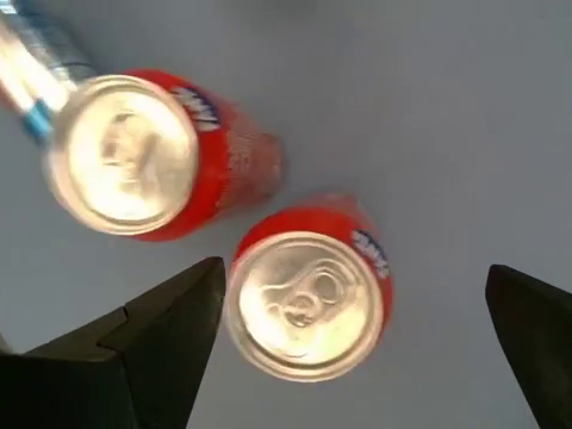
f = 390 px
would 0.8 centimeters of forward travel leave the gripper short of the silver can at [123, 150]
Yes.
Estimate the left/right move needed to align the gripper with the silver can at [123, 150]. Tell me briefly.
Estimate: 7.0 centimeters left.
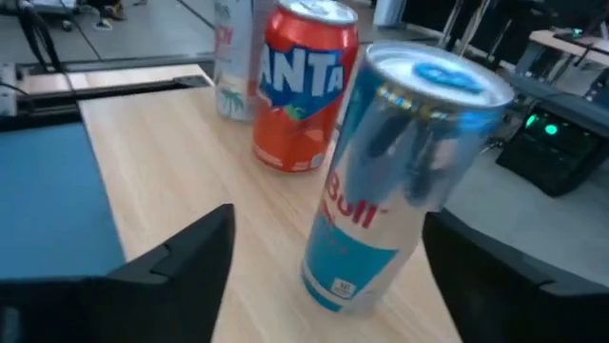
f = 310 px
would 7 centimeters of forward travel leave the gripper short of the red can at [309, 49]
Yes.
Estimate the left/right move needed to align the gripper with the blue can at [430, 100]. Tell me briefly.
Estimate: 2.7 centimeters right.
